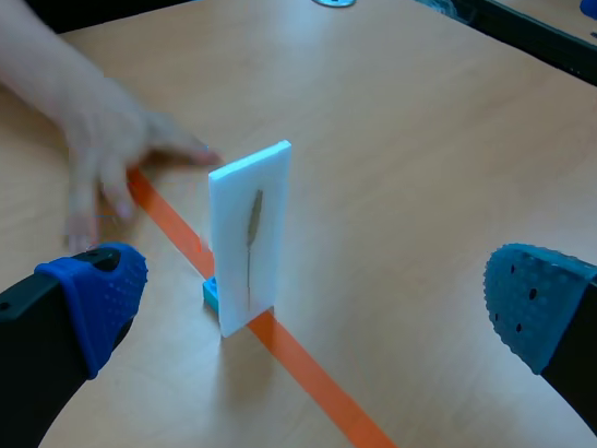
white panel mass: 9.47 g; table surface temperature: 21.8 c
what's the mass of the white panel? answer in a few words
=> 9.47 g
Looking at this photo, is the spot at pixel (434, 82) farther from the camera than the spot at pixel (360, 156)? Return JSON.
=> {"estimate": true}
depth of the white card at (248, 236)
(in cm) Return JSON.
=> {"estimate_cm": 24.0}
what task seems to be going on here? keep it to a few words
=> grasping the upright white panel
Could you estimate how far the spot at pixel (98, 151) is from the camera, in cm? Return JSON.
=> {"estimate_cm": 35.4}
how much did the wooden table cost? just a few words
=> can't tell from the photo
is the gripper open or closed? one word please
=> open
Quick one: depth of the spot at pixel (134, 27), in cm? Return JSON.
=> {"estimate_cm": 56.4}
